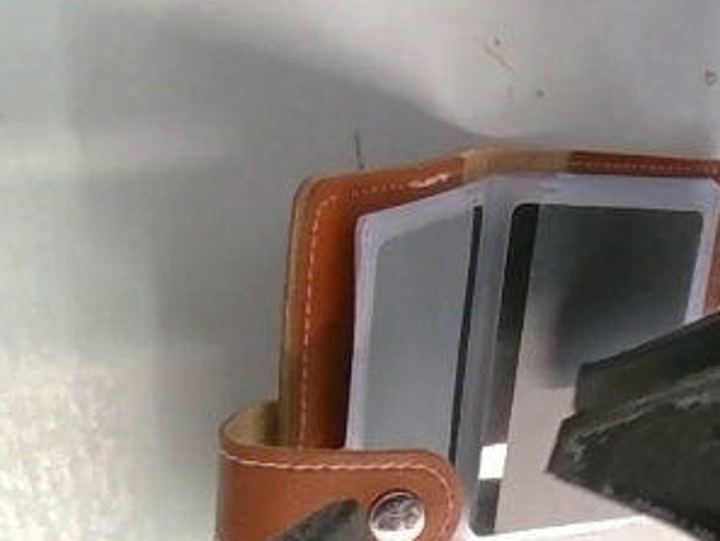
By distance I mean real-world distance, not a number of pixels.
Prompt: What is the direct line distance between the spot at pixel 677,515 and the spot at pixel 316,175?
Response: 103 millimeters

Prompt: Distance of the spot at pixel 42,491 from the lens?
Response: 217 millimeters

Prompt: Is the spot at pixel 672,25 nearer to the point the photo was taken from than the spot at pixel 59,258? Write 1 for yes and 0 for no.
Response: 0

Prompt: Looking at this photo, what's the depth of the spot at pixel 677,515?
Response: 208 millimeters

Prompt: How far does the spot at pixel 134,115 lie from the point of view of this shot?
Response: 206 millimeters

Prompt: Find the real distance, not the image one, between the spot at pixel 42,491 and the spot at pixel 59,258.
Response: 46 millimeters

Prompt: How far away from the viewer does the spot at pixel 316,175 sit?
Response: 226 millimeters

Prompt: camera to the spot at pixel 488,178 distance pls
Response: 236 millimeters

